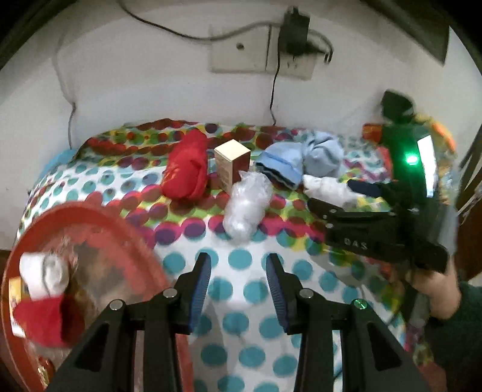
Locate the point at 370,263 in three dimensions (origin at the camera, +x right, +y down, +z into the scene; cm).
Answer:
(16.9, 7.0, 18.5)

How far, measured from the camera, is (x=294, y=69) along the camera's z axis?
22.9cm

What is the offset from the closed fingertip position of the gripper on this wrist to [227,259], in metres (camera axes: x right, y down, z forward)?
(-0.010, 0.017, 0.056)

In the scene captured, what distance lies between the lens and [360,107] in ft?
0.968

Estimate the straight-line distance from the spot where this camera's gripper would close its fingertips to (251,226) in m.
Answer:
0.058

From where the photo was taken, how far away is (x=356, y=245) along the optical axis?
131mm

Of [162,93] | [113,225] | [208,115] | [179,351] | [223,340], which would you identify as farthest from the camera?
[208,115]

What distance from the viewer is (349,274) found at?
0.584 feet

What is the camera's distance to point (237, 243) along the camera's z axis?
0.197m

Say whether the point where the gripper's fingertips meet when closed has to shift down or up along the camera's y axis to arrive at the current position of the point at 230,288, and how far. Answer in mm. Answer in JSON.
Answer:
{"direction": "down", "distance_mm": 43}

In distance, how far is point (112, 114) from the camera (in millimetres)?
237

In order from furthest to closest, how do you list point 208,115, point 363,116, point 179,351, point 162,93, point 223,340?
1. point 363,116
2. point 208,115
3. point 162,93
4. point 223,340
5. point 179,351

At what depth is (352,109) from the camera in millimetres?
302

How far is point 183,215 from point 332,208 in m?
0.168

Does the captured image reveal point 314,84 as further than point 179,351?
Yes

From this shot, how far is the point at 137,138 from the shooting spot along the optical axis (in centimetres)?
28.2

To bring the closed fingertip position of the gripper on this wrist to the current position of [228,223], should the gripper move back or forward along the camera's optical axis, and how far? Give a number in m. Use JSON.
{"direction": "forward", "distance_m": 0.047}

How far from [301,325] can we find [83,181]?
0.325 metres

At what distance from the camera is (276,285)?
9.1cm

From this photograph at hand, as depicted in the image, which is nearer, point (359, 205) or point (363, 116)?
point (359, 205)

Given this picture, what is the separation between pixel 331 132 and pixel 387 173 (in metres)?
0.154

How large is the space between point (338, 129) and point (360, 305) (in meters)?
0.396

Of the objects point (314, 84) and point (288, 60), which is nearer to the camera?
point (288, 60)

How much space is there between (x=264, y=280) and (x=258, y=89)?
0.284 metres

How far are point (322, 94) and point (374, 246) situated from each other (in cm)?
29.6

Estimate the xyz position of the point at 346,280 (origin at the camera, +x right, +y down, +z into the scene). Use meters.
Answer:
(0.125, 0.083, 0.174)

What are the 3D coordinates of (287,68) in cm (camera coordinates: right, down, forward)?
(7.9, -22.4, 22.7)
